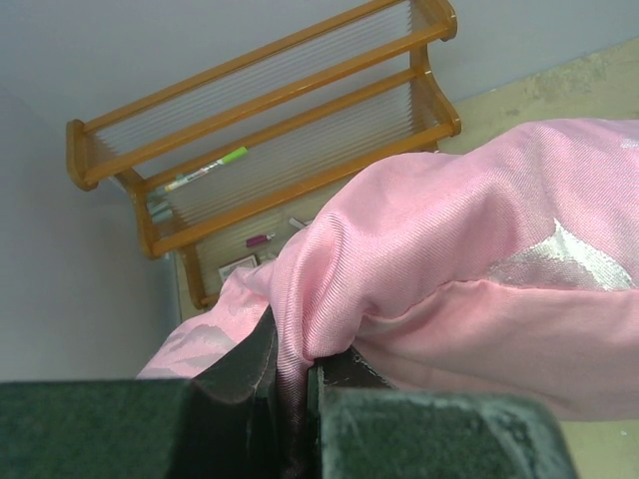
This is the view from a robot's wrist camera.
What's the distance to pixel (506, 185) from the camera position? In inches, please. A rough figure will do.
3 in

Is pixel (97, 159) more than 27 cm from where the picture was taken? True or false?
true

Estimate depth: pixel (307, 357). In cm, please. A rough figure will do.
9 cm

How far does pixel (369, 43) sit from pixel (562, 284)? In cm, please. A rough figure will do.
55 cm

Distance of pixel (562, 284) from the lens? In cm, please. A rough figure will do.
9 cm

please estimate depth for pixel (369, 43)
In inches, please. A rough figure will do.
22 in

